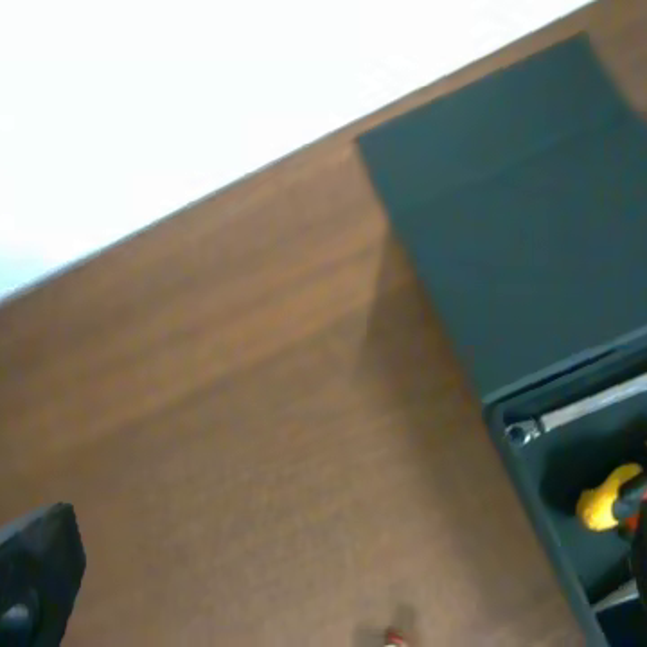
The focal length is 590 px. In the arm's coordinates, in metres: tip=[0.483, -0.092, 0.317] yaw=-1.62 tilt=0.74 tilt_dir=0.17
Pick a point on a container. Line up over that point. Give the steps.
Container: pixel (549, 279)
Where the gripper would land: (447, 494)
Error right in the image ≈ 0.069 m
Error up in the image ≈ 0.131 m
Image right, in the arm's axes = (cos(yaw), sin(yaw)) = (cos(-1.62), sin(-1.62)) = (-0.049, -0.999)
Image up, in the arm's axes = (-sin(yaw), cos(yaw)) = (0.999, -0.049)
Move = error right × image right + error up × image up = 0.069 × (-0.049, -0.999) + 0.131 × (0.999, -0.049) = (0.127, -0.075) m
Target = tip + move = (0.483, -0.092) + (0.127, -0.075) = (0.610, -0.167) m
Distance to move = √(0.127² + (-0.075)²) = 0.147 m
Lined up before the move (within 0.02 m)? 0.147 ≥ 0.02, so no
